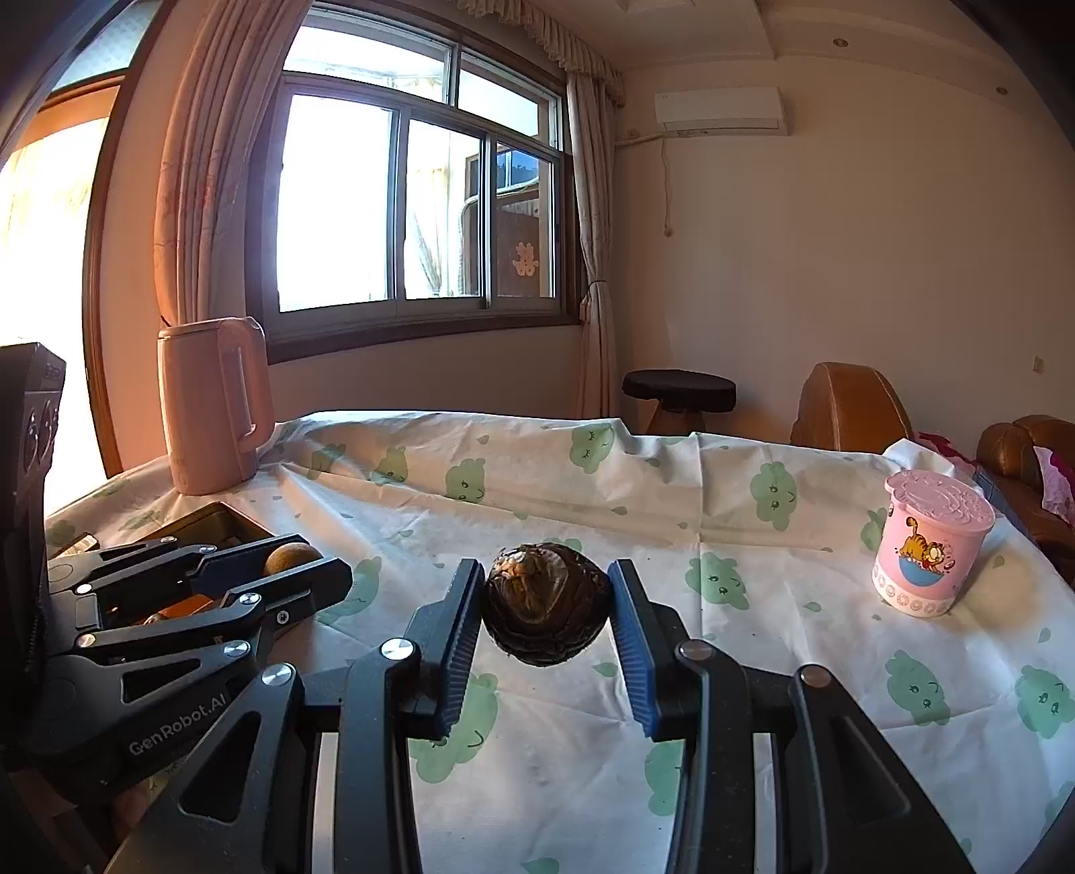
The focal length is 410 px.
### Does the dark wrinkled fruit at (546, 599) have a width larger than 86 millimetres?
no

